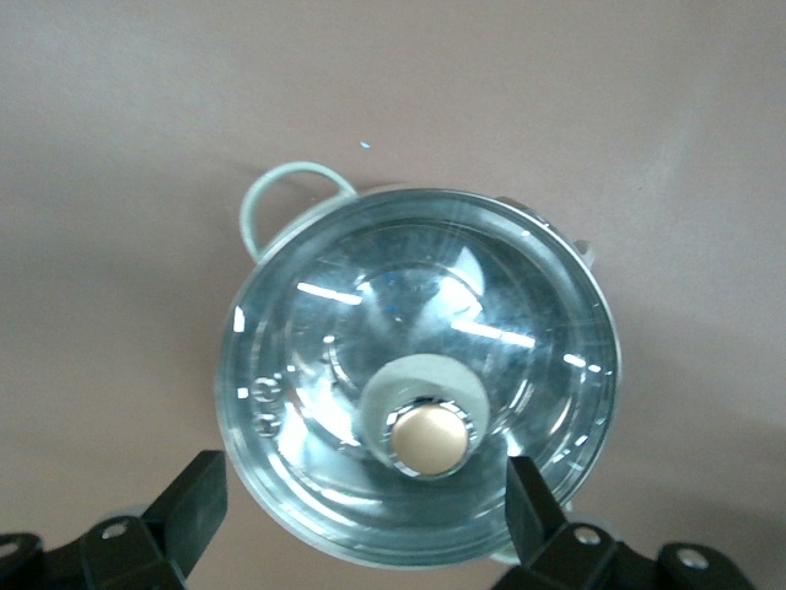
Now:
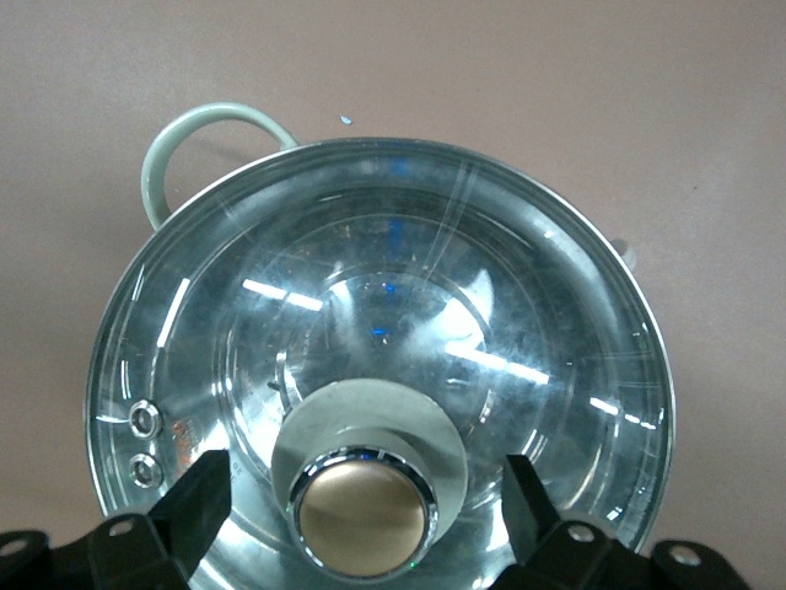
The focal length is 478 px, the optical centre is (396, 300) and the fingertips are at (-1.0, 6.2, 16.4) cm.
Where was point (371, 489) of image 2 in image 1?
[433, 421]
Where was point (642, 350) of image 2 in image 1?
[598, 317]
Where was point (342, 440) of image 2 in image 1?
[410, 394]
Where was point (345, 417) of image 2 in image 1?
[408, 379]
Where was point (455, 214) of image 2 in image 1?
[456, 227]
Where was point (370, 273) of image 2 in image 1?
[391, 271]
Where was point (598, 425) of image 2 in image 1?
[570, 375]
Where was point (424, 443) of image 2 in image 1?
[460, 392]
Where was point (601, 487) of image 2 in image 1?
[572, 418]
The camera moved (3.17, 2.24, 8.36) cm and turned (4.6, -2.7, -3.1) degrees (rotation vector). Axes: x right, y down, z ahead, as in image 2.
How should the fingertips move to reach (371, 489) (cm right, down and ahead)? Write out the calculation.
Match in image 1: (433, 421)
Lens distortion: small
With the camera's turn undone = (433, 421) rotated by (-4.6, 2.7, 3.1) degrees = (449, 466)
Parallax in x = 449 − 371 = 78 px
Pixels from centre = 449 − 396 = 53 px
Depth = (focal length × move right − pixels from centre × move ahead) ÷ parallax = (478 × 3.17 − 53 × 8.36) ÷ 78 = (1515.26 − 443.08) ÷ 78 = 1072.18 ÷ 78 = 13.7 cm
Right of the camera = (x − centre x) × depth ÷ focal length = (371 − 396) × 13.7 ÷ 478 = -0.7 cm
Down from the camera = (y − centre y) × depth ÷ focal length = (489 − 300) × 13.7 ÷ 478 = 5.4 cm
From the fingertips = (right, down, depth) − fingertips = (-0.7, 5.4, 13.7) − (-1.0, 6.2, 16.4) = (0.3, -0.8, -2.7) cm
Between the fingers? maybe
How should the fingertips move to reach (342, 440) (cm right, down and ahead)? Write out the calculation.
Match in image 1: (410, 394)
Lens distortion: small
With the camera's turn undone = (410, 394) rotated by (-4.6, 2.7, 3.1) degrees = (427, 436)
Parallax in x = 427 − 342 = 85 px
Pixels from centre = 427 − 396 = 31 px
Depth = (focal length × move right − pixels from centre × move ahead) ÷ parallax = (478 × 3.17 − 31 × 8.36) ÷ 85 = (1515.26 − 259.16) ÷ 85 = 1256.1 ÷ 85 = 14.8 cm
Right of the camera = (x − centre x) × depth ÷ focal length = (342 − 396) × 14.8 ÷ 478 = -1.7 cm
Down from the camera = (y − centre y) × depth ÷ focal length = (440 − 300) × 14.8 ÷ 478 = 4.3 cm
From the fingertips = (right, down, depth) − fingertips = (-1.7, 4.3, 14.8) − (-1.0, 6.2, 16.4) = (-0.7, -1.9, -1.6) cm
Between the fingers? no
